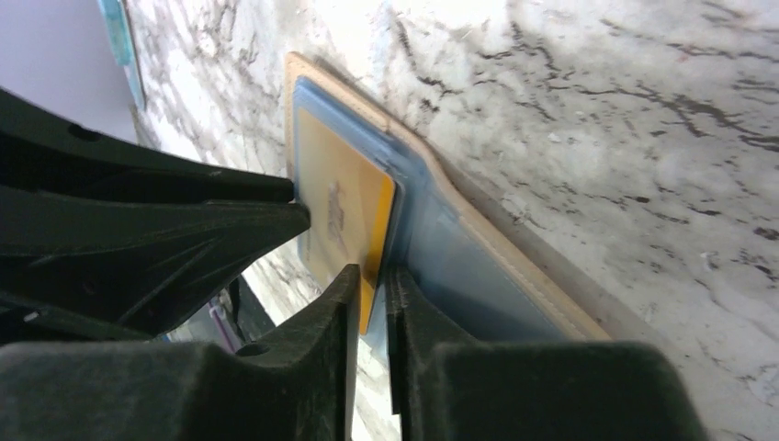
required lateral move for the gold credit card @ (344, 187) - Left
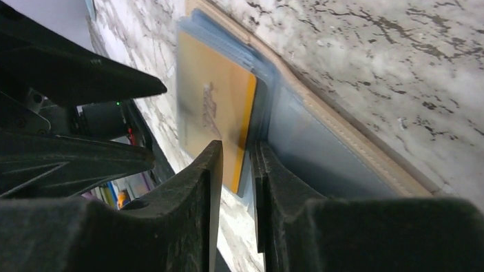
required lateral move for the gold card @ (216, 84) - Left
